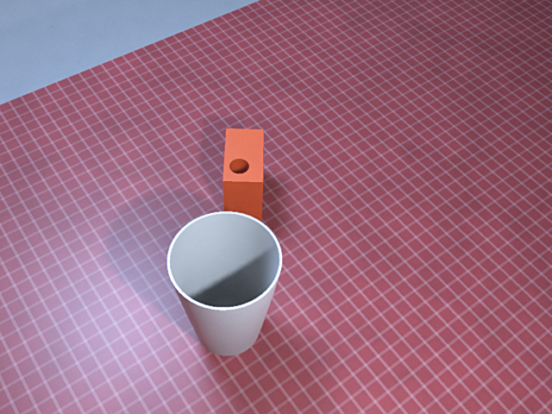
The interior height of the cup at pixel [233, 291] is 13.0cm.
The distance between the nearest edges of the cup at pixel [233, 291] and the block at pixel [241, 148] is 9.0cm.
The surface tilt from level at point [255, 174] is 0 deg.
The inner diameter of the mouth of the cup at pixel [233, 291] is 9.5cm.
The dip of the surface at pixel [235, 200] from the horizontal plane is 90 deg.
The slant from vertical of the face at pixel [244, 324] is 7 deg.
